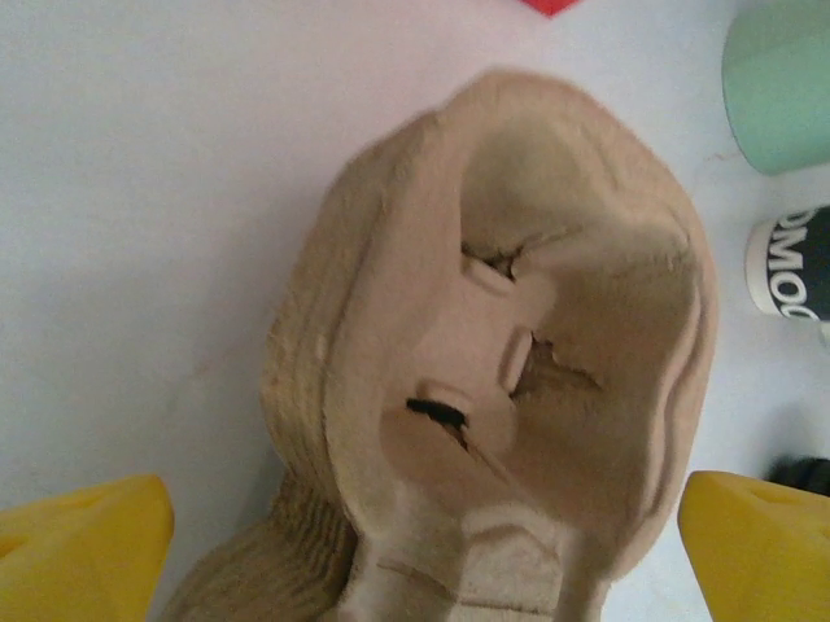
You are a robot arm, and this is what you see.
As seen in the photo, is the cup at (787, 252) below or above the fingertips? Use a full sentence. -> In the photo, the cup at (787, 252) is above the fingertips.
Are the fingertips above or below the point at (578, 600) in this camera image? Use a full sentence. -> In the camera image, the fingertips are above the point at (578, 600).
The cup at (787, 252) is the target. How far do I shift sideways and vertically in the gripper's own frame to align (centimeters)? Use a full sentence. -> In the end effector's frame, pointing the fingers straight at the cup at (787, 252) calls for a shift of 21.1 cm to the right and 2.4 cm down.
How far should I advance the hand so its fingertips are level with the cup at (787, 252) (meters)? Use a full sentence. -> The forward offset of the cup at (787, 252) from the gripper's fingertips along the tool axis is 0.209 m.
